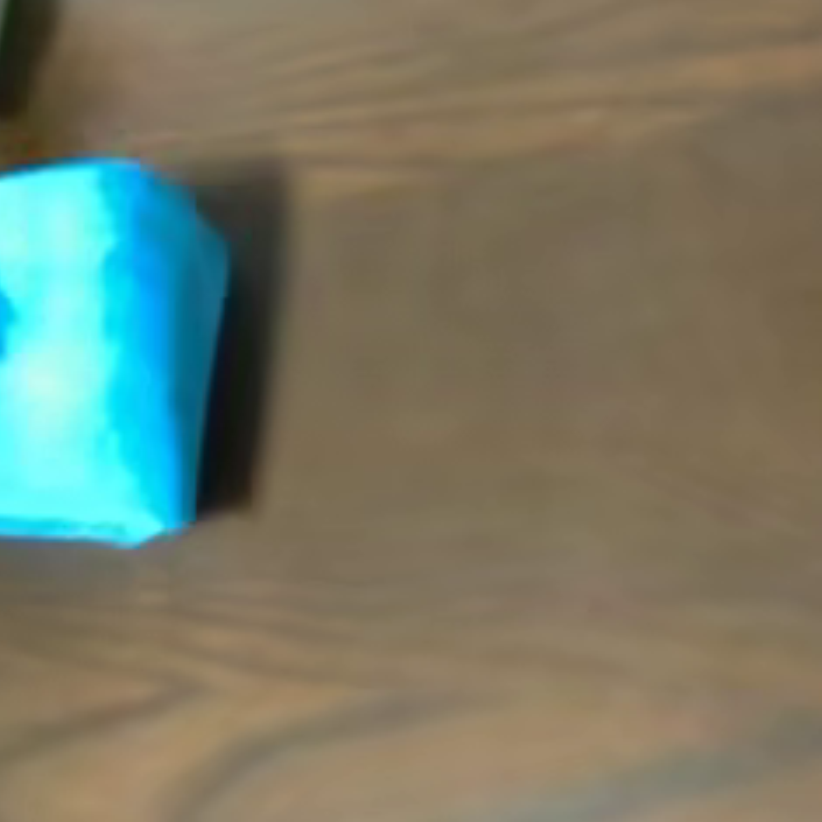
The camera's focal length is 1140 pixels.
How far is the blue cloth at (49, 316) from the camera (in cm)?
37.5
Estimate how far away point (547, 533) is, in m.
0.318
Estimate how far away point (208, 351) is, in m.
0.386
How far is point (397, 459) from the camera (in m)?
0.354
